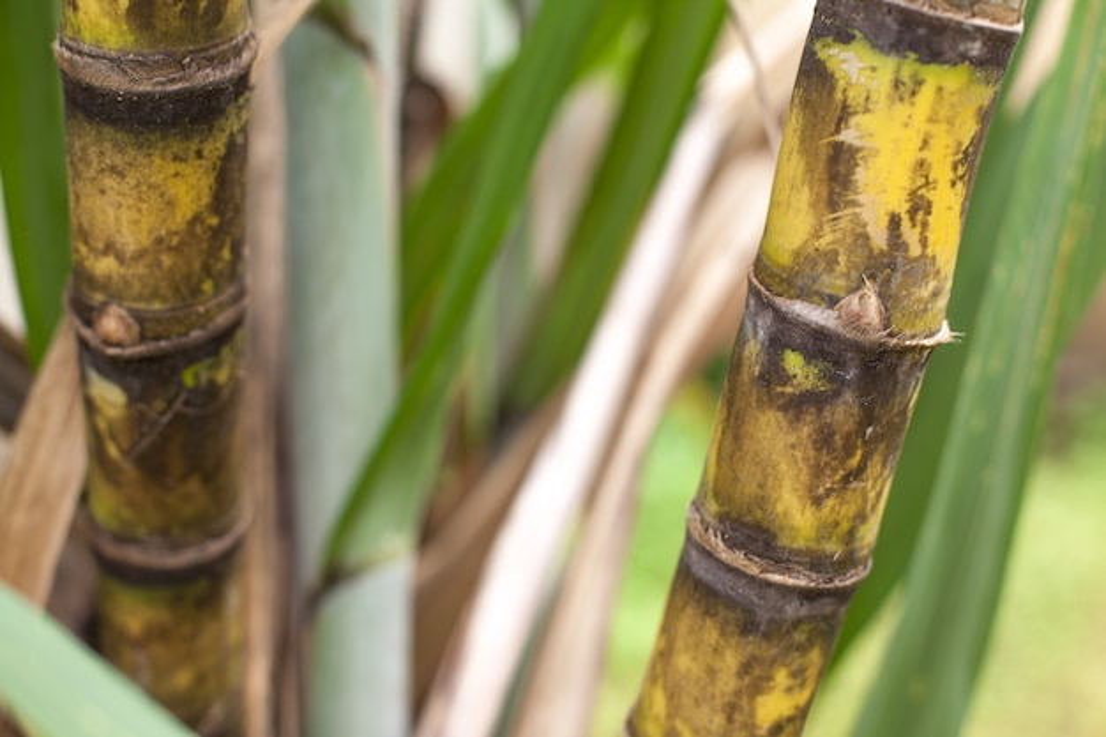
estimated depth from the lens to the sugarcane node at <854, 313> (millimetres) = 410
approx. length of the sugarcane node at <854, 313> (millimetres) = 42
